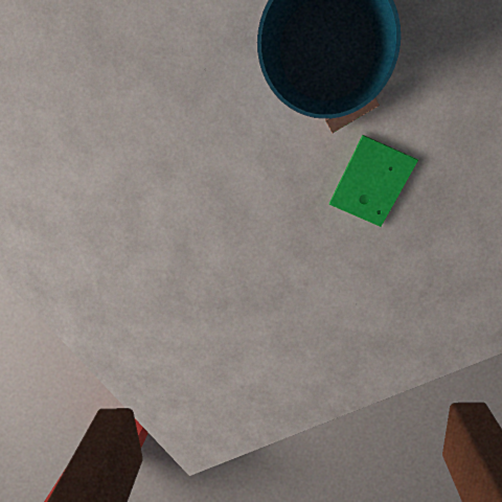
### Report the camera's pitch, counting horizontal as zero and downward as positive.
64°

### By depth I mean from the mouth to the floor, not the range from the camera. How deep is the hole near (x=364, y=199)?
0.3 cm

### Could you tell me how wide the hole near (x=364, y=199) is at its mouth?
1.4 cm

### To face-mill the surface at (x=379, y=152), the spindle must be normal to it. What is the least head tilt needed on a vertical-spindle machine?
0°

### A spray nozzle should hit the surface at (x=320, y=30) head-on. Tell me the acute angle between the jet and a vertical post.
0°

